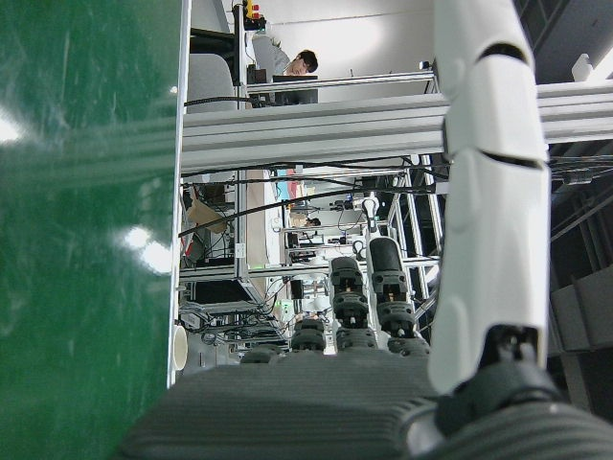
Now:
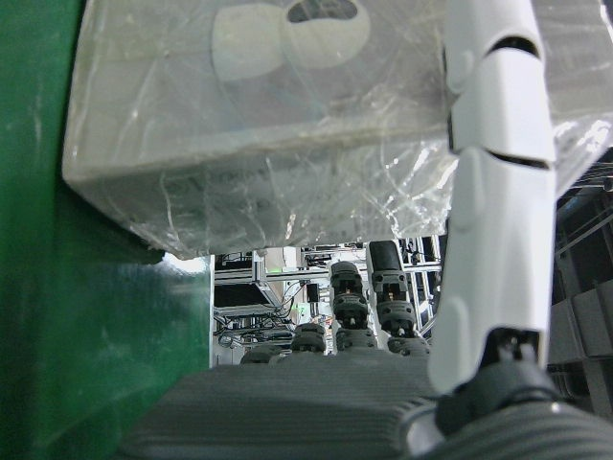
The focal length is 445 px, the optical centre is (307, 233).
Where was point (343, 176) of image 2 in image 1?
moved
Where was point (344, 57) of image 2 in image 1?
moved
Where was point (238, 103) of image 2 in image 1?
moved
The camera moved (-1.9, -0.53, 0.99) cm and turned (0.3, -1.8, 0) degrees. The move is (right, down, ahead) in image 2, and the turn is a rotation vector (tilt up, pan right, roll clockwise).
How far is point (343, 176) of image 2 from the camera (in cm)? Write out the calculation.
Match in image 1: it moved, so can't triangulate
Estimated depth ≈ 11.5 cm
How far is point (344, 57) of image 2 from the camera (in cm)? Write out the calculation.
Match in image 1: it moved, so can't triangulate
Estimated depth ≈ 10.7 cm
